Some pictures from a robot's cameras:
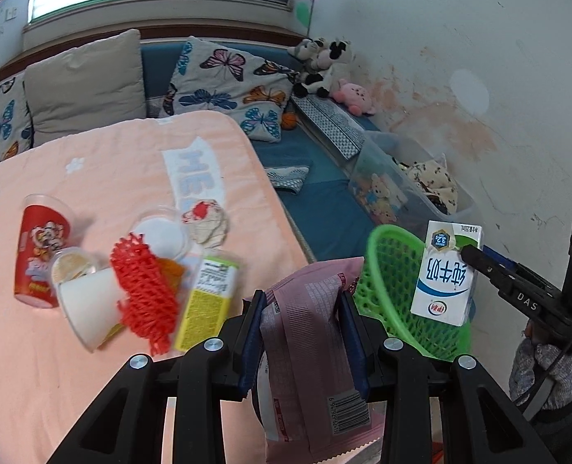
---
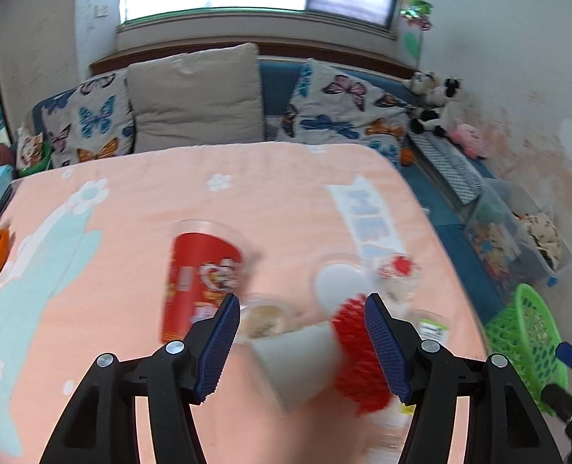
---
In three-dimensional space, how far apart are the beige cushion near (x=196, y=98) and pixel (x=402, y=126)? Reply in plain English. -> ~96.4 centimetres
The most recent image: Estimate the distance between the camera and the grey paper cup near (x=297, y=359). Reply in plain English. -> The grey paper cup near (x=297, y=359) sits about 17.8 centimetres away.
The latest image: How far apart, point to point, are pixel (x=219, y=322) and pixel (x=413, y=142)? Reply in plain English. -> Around 135.7 centimetres.
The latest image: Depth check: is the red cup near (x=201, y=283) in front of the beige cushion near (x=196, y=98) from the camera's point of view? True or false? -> true
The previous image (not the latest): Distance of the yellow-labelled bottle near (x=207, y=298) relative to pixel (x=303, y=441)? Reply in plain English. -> Looks like 15.6 centimetres.
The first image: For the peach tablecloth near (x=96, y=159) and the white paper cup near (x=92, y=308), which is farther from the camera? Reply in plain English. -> The peach tablecloth is the farther one.
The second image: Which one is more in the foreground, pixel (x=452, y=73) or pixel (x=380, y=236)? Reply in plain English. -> Pixel (x=380, y=236).
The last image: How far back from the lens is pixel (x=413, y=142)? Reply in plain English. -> About 114.8 centimetres from the camera.
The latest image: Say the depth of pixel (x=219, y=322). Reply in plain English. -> Around 9.1 centimetres.
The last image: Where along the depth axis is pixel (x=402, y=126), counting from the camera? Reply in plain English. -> Depth: 108.4 centimetres.
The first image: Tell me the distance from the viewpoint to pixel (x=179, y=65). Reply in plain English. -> 88.2 centimetres.
